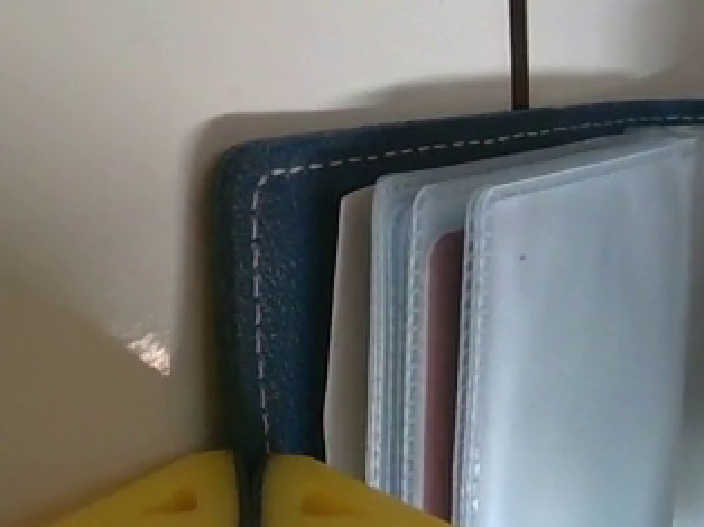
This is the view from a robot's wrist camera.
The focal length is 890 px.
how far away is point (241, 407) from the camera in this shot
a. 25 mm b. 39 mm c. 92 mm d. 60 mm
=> c
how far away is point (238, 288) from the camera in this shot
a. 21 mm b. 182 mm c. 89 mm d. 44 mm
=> c
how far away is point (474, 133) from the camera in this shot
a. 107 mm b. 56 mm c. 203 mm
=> a
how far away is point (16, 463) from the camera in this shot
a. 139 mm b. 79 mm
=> b
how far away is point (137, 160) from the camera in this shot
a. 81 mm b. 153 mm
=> a
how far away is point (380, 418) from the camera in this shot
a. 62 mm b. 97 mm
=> b
